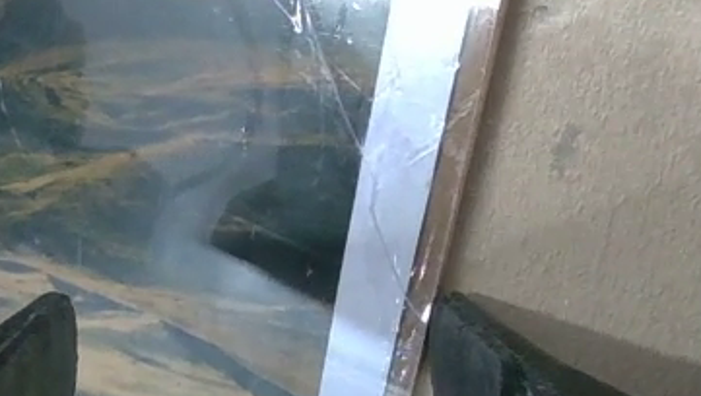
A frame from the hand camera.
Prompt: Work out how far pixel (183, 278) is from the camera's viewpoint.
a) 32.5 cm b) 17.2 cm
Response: b

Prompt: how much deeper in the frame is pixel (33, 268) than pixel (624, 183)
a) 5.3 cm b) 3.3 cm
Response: a

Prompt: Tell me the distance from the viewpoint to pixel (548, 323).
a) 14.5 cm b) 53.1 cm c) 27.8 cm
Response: a

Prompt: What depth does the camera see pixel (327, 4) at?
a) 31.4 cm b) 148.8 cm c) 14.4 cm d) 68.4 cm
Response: c

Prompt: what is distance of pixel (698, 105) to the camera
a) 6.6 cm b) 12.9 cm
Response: b

